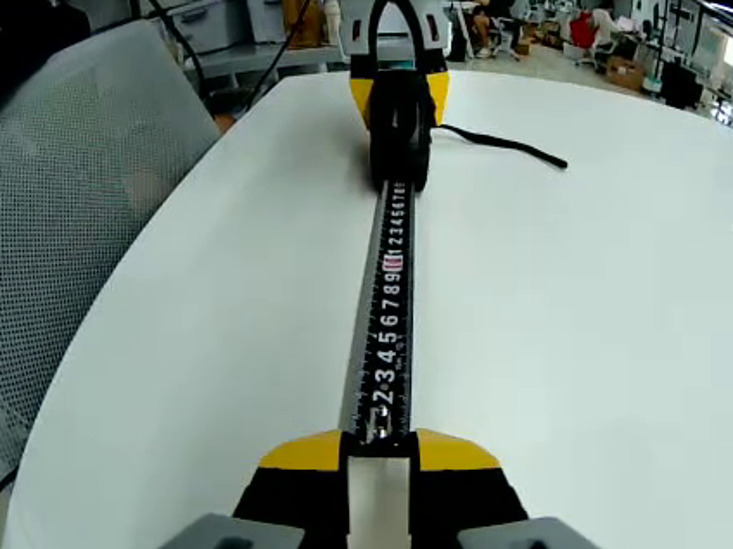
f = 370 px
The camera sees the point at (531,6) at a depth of 402.2cm.
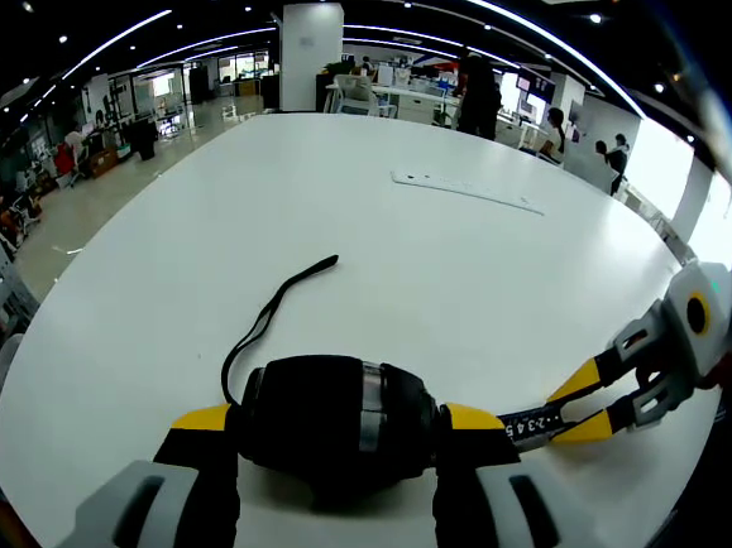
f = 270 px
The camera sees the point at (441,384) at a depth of 16.5cm.
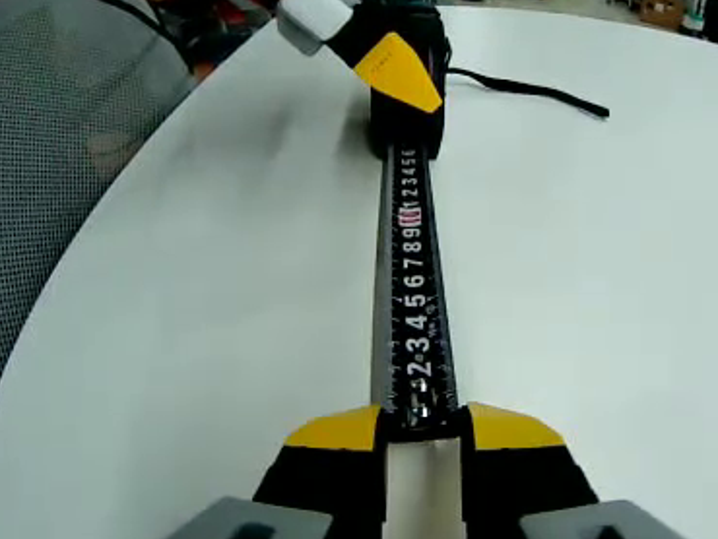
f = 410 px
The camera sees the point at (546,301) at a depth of 16.1cm.
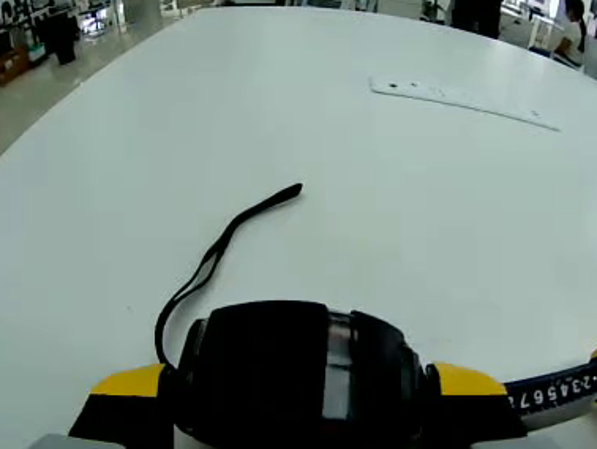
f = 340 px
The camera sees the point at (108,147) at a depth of 28.1cm.
